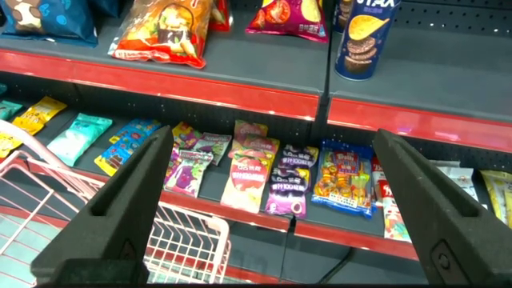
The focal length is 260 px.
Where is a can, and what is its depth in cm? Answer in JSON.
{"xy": [372, 14], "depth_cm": 36.2}
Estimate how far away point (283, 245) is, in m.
1.07
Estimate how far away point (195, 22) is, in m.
0.45
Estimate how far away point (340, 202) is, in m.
0.70
